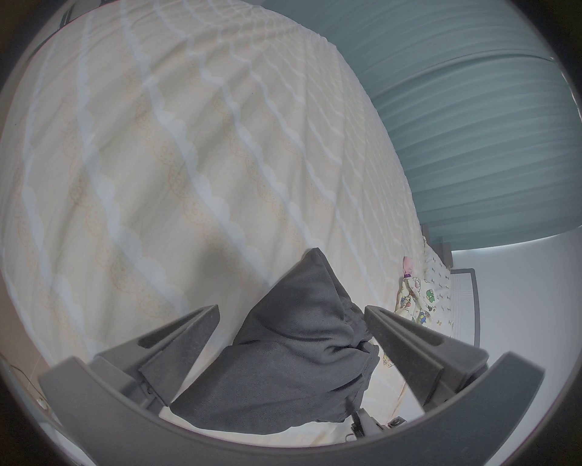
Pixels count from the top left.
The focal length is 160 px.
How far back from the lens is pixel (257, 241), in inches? 6.0 inches.
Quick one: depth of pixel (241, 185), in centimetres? 14.8 centimetres.
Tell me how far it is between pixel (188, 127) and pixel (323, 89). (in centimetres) 39.2 centimetres.
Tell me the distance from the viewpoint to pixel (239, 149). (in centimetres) 15.1 centimetres.
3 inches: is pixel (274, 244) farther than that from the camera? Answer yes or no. Yes.
